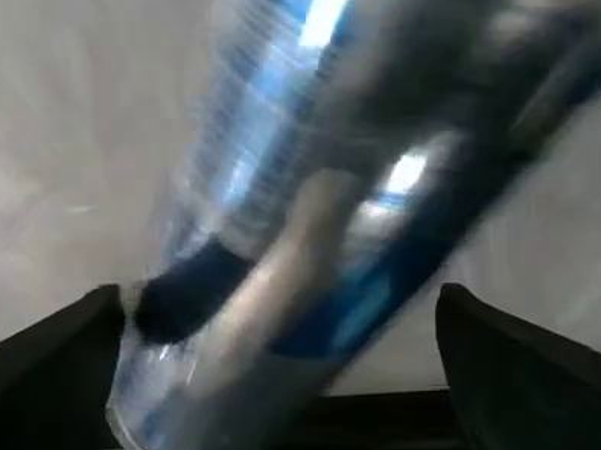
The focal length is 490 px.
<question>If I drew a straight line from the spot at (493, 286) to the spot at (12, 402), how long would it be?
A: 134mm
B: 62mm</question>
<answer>A</answer>
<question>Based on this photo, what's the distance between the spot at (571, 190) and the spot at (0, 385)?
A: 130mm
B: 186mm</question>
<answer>A</answer>
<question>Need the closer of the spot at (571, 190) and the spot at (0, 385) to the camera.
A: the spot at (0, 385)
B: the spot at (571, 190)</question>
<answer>A</answer>
